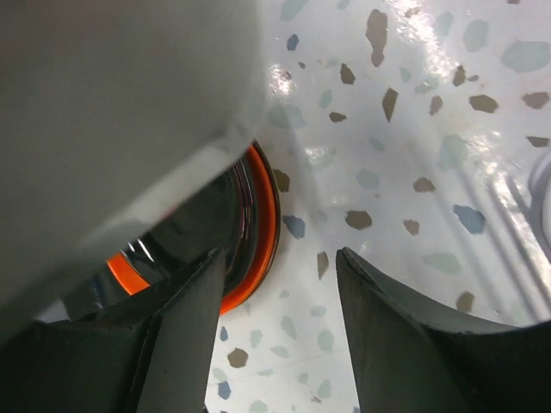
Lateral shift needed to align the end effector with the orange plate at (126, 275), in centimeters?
left 11.7 centimeters
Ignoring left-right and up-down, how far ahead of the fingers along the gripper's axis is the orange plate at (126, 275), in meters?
0.044 meters
